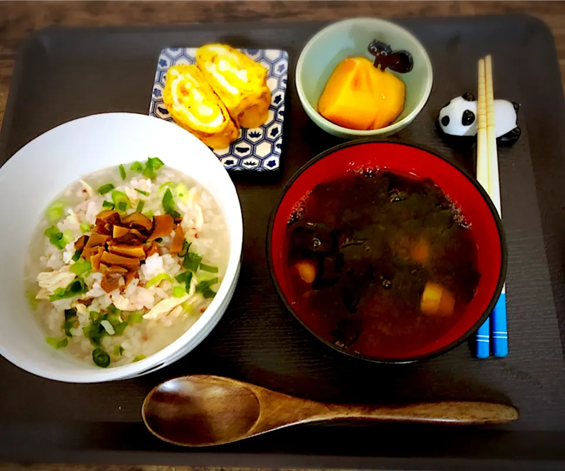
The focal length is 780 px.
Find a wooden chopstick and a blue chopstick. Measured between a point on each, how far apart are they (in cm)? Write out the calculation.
Wooden chopstick: pixel (483, 181), depth ≈ 45.7 cm
Blue chopstick: pixel (495, 199), depth ≈ 45.4 cm
Gap across the image ≈ 1.2 cm
Depth gap = 45.7 - 45.4 = 0.3 cm
Straight-line distance = √(gap across the image² + depth gap²) = √(1.2² + 0.3²) = 1.2 cm
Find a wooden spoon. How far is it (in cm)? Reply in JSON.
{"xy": [276, 411], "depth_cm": 41.5}
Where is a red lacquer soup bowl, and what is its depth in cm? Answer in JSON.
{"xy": [412, 171], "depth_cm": 44.8}
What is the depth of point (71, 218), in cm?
45.1
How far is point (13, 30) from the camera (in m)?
0.584
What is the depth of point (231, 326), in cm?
45.1
